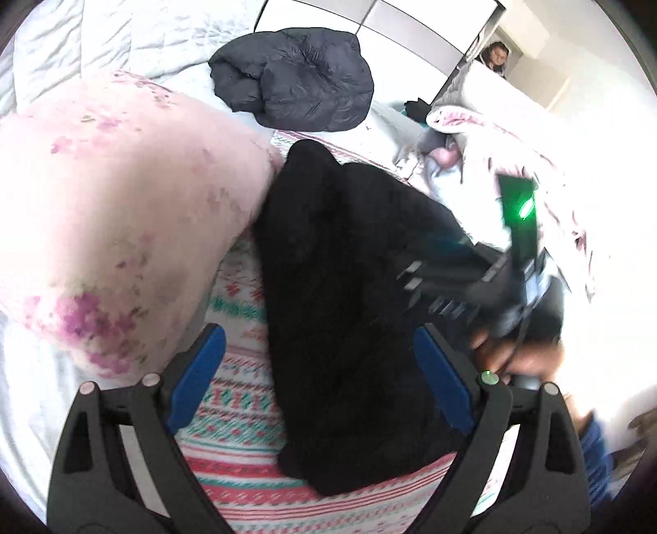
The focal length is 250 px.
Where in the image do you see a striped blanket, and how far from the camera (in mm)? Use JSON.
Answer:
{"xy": [238, 411], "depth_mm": 185}

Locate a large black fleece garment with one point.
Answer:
(345,288)

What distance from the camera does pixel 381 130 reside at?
2.647ft

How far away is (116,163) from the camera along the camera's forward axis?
105 mm

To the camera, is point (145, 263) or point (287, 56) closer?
point (145, 263)

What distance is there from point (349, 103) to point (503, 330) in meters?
0.563

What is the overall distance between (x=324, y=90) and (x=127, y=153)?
48.3cm

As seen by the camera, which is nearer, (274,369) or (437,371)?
(437,371)

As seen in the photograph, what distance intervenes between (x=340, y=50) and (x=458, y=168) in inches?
15.77

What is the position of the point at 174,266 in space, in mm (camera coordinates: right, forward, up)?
(-94, 144, -4)

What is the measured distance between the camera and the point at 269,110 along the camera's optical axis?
0.437 m

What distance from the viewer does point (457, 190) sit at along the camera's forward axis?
20.35 inches

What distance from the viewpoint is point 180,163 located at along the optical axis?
0.480 feet

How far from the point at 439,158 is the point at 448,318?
0.554m

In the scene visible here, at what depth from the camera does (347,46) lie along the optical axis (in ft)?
1.504

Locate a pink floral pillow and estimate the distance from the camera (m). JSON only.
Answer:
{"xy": [115, 214], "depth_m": 0.103}

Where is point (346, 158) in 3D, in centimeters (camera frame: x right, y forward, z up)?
(6.2, 54.1, 23.1)

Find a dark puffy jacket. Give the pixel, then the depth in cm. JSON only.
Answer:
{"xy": [296, 78], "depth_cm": 42.6}

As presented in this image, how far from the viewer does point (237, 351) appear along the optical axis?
216 millimetres

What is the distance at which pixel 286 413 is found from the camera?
0.621 feet

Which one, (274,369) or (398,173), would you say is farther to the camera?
(398,173)
